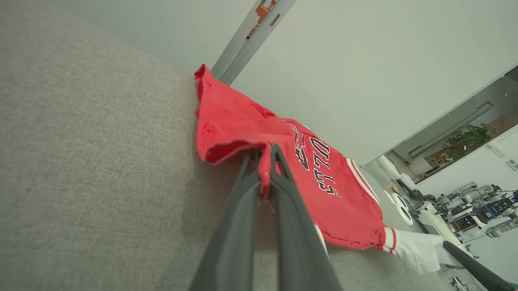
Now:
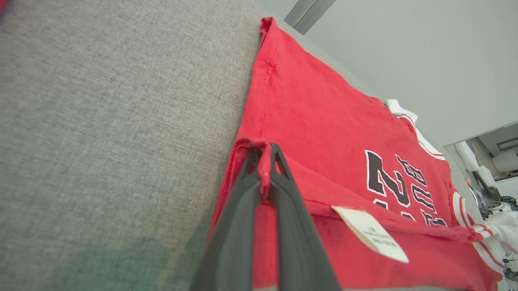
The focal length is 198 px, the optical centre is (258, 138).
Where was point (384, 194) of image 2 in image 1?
hidden
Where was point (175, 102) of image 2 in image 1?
[67, 186]
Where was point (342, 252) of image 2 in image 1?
out of view
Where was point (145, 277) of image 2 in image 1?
out of view
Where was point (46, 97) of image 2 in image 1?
out of view
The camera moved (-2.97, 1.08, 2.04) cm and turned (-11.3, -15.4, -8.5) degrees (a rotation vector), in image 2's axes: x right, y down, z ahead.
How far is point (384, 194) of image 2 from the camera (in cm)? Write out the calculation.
Same point in image 1: hidden, so can't triangulate
Estimated depth ≈ 19.8 cm
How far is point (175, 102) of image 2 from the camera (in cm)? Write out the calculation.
Same point in image 1: (67, 186)
Lens distortion: too large to triangulate
Estimated depth ≈ 11.9 cm
